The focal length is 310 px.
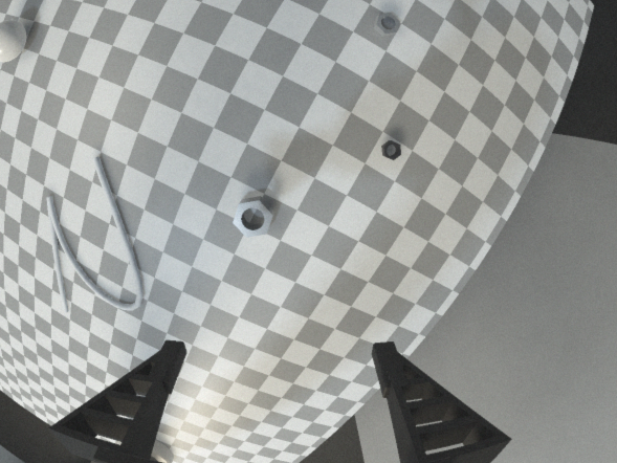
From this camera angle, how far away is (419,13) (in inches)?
7.19

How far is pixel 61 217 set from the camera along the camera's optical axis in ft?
0.713

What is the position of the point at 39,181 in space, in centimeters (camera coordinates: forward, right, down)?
(20.4, -24.6, -4.6)

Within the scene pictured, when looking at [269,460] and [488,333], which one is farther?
[488,333]

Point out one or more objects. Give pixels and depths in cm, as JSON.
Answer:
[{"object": "ball", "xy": [10, 42], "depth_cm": 13.4}, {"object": "nut", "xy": [249, 226], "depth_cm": 22.5}]

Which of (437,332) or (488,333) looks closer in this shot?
(488,333)

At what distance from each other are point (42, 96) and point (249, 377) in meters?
0.335

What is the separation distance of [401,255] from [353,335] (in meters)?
0.089

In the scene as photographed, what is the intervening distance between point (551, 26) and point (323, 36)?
0.751 ft

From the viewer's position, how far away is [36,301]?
24.5cm

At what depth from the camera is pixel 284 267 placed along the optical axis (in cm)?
24.6

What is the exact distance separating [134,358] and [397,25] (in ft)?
1.275

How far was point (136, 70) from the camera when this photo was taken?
0.185 metres

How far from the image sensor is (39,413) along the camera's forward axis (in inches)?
12.65

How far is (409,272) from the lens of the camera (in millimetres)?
255

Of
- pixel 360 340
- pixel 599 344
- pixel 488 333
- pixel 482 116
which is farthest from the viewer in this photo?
pixel 488 333

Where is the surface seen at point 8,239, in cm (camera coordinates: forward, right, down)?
(21.9, -32.0, 0.8)

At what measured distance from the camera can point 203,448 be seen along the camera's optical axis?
33.7cm
